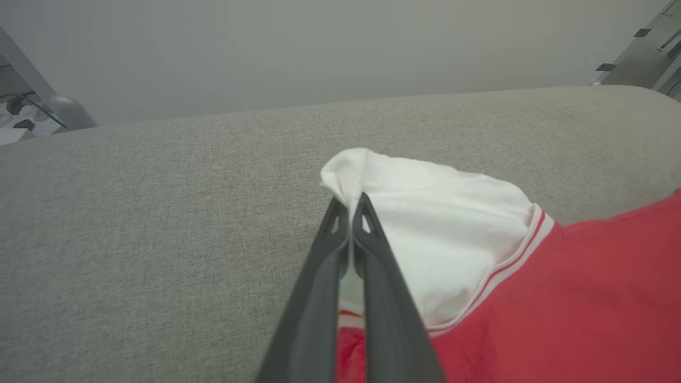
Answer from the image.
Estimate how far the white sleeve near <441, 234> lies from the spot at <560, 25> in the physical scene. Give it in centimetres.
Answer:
Just about 62.5 centimetres.
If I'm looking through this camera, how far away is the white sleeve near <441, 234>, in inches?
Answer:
About 5.0 inches from the camera.
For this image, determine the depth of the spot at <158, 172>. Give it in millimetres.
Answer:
Close to 199 millimetres.
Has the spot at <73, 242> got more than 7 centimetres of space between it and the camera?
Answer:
Yes.
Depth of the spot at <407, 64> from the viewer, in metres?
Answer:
Roughly 0.487 metres.
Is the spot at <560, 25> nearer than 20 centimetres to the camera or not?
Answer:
No.
